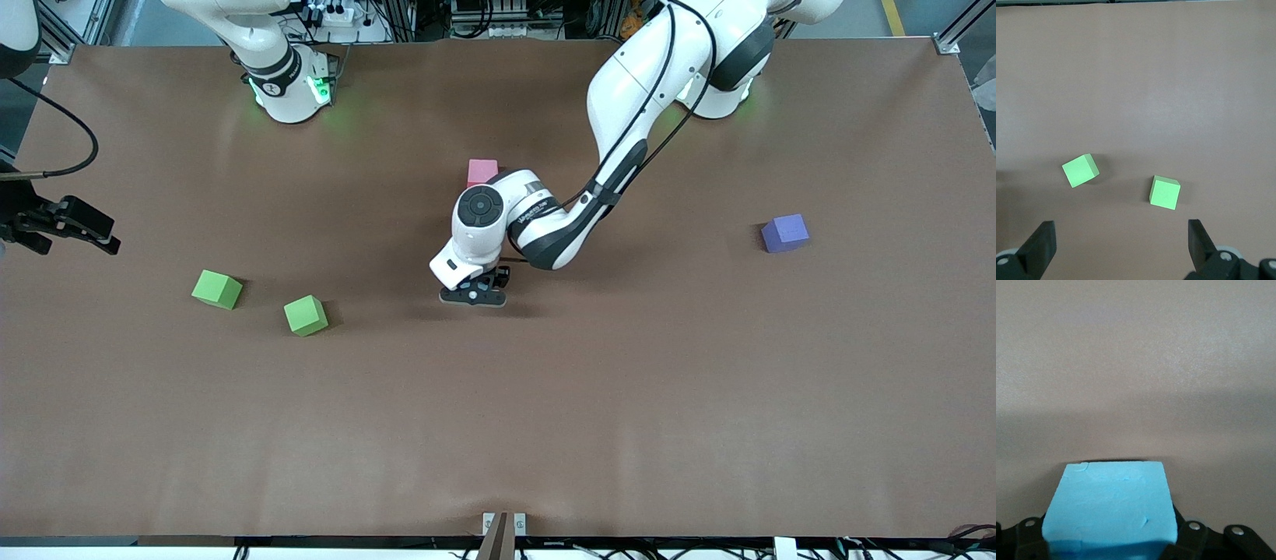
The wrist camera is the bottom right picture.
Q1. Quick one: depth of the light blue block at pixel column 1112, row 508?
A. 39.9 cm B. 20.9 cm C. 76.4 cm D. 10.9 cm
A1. D

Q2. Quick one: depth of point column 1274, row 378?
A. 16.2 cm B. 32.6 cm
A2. A

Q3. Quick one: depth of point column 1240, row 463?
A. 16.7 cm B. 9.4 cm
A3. A

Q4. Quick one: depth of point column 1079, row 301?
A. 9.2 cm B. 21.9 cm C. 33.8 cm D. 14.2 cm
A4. D

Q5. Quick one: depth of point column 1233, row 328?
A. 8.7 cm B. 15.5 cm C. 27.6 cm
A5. B

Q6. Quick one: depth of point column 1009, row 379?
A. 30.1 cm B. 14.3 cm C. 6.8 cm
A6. B

